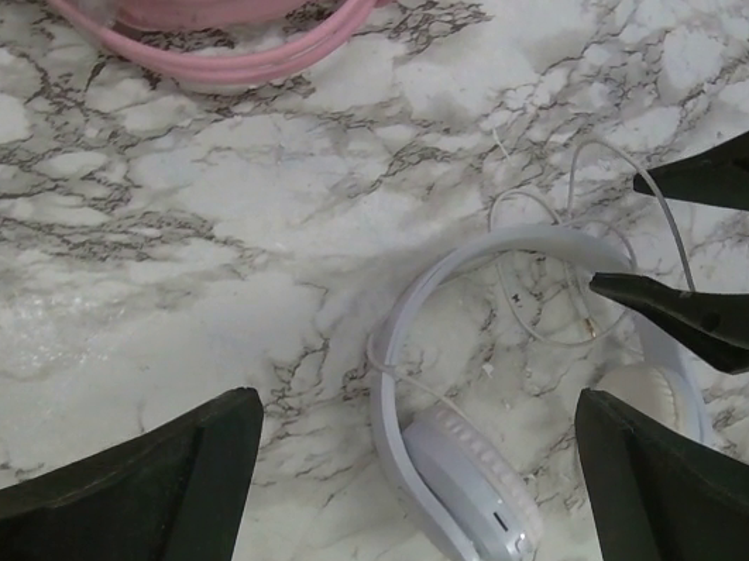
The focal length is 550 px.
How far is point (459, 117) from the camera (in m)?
0.32
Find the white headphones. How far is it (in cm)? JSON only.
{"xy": [461, 492], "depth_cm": 25.0}
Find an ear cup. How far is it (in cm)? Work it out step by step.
Location: (656, 391)
Edges: (614, 369), (696, 413)
Span in pixels = sqrt((696 - 614)^2 + (413 - 369)^2) = 93 px
True span ≈ 5.2 cm
Distance from the camera = focal length * true span / span in pixels = 550 * 5.2 / 93 = 30.8 cm
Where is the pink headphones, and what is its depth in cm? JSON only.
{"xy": [182, 13], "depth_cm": 23.3}
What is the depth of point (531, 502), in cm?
26.3
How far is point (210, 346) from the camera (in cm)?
26.6
